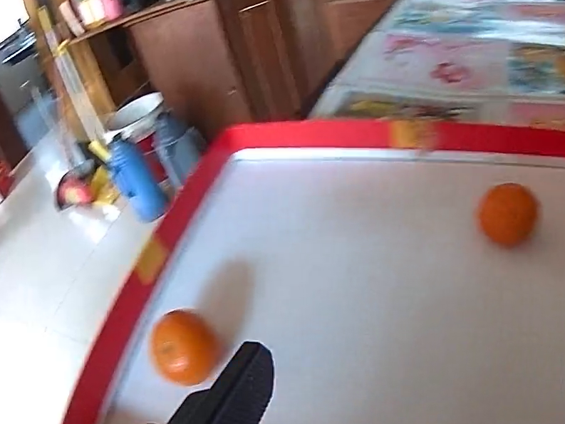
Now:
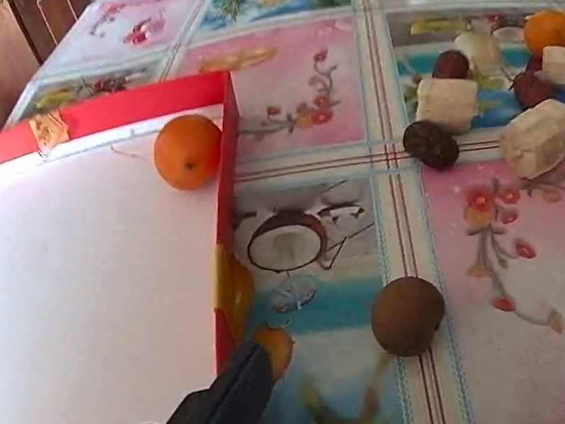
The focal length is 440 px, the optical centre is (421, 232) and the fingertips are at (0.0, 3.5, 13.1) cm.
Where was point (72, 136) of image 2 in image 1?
[442, 146]
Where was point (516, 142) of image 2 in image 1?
out of view
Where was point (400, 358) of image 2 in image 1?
out of view
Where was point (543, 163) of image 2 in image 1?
out of view
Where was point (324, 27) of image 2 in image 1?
out of view
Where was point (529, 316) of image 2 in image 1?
out of view
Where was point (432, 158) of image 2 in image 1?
out of view
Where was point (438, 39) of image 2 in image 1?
out of view
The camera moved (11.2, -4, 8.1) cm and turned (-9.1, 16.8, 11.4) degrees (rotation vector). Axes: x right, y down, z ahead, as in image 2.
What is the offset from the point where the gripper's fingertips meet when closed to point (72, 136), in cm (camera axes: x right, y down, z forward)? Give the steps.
In image 1: (442, 146)
Lens distortion: too large to triangulate
Depth by eye ≈ 19.1 cm
Right of the camera ≈ -20.3 cm
Down from the camera ≈ -5.6 cm
Offset = (right, down, depth) - fingertips = (-20.3, -5.6, 19.1) - (0.0, 3.5, 13.1) = (-20.3, -9.1, 6.0) cm
Between the fingers? no
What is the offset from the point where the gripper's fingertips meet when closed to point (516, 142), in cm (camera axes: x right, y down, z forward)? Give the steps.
In image 1: out of view, so can't triangulate
Depth by eye ≈ 18.2 cm
Right of the camera ≈ 4.1 cm
Down from the camera ≈ -3.9 cm
Offset = (right, down, depth) - fingertips = (4.1, -3.9, 18.2) - (0.0, 3.5, 13.1) = (4.1, -7.4, 5.1) cm
Between the fingers? no
